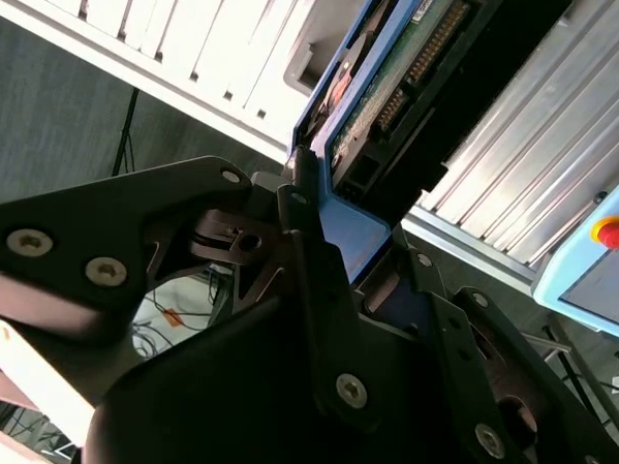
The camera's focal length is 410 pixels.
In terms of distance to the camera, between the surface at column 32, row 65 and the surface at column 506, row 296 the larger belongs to the surface at column 506, row 296.
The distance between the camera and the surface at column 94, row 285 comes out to 6.6 cm.
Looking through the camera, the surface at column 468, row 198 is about 49.5 cm away.
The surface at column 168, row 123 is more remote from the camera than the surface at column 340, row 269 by 120.7 cm.
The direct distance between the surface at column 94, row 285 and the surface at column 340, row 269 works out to 5.0 cm.
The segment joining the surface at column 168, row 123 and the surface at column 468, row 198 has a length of 107.4 cm.
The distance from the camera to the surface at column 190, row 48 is 41.4 cm.
